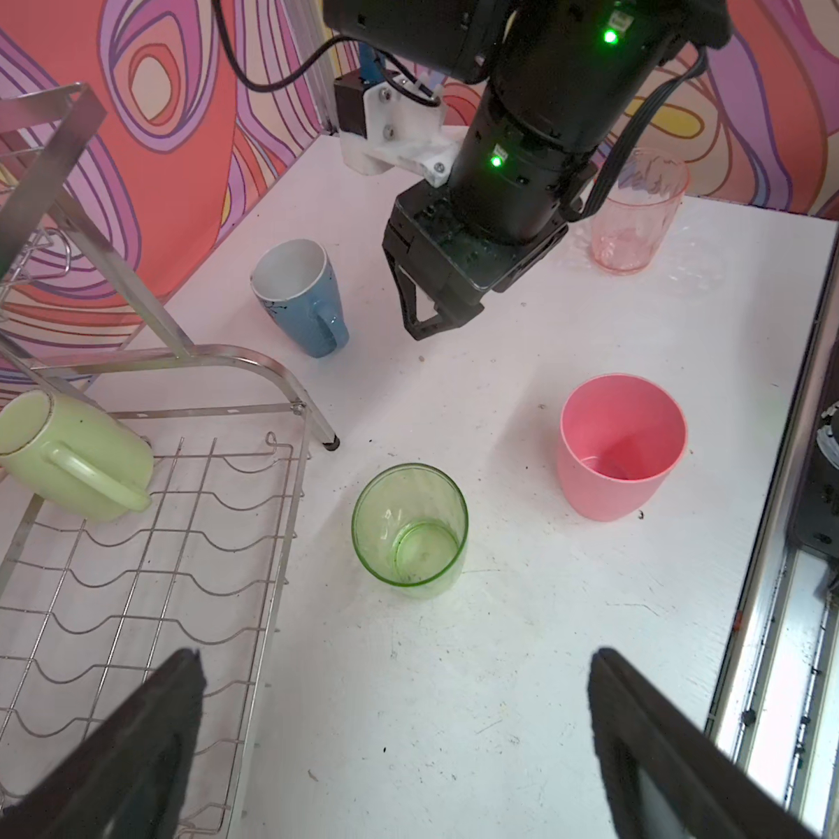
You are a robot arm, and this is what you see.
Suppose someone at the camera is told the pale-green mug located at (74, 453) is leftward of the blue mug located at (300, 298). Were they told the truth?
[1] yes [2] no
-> 1
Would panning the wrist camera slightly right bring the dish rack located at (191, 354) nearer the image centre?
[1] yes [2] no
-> 2
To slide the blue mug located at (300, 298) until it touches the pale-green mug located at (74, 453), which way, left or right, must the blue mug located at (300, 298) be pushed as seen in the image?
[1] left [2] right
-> 1
